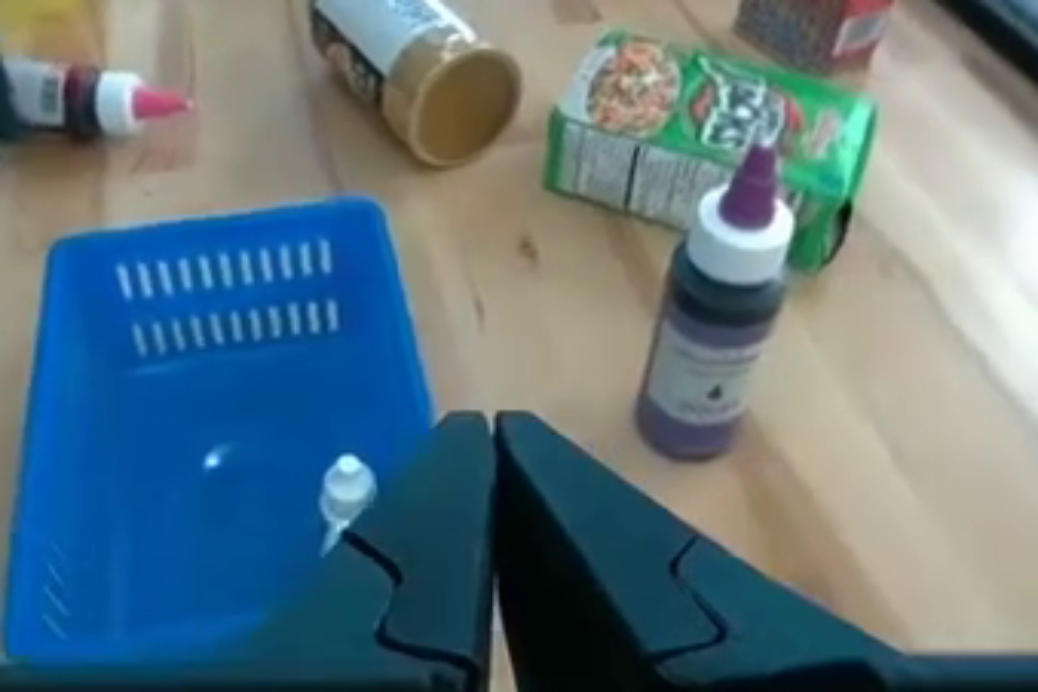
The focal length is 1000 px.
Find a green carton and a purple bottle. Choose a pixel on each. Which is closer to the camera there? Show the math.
Green carton: pixel (662, 105), depth ≈ 41.0 cm
Purple bottle: pixel (724, 274), depth ≈ 28.1 cm
Compare the depths: 28.1 < 41.0
Answer: purple bottle
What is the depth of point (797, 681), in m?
0.041
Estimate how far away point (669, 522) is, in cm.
7.8
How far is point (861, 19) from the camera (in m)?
0.475
